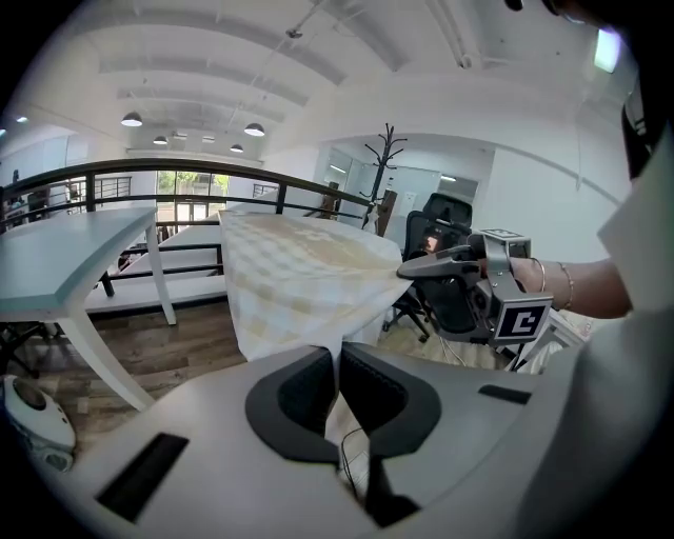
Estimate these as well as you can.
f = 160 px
Out of pixel column 218, row 326 and pixel column 470, row 317, closest to the camera is pixel column 470, row 317.
The range from the camera to pixel column 321, row 153 is 343.8 cm.
Going straight from pixel column 321, row 153 to pixel column 414, row 353 covers 433.9 cm.
Of the two, pixel column 189, row 295 and pixel column 414, row 353, the farther is pixel column 414, row 353.
